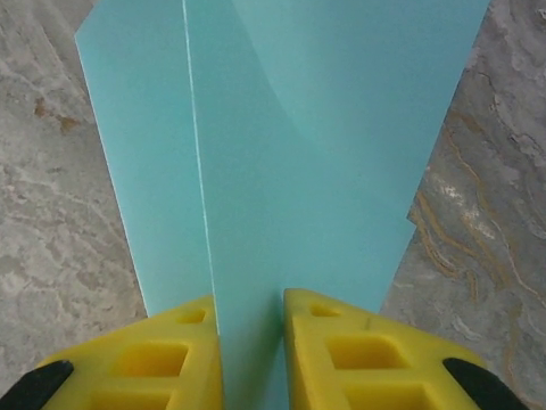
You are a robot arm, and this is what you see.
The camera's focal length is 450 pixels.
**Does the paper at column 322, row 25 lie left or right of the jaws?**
right

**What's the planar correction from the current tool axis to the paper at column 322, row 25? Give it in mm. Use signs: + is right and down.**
18, -49

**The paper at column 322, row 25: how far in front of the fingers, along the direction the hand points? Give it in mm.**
57

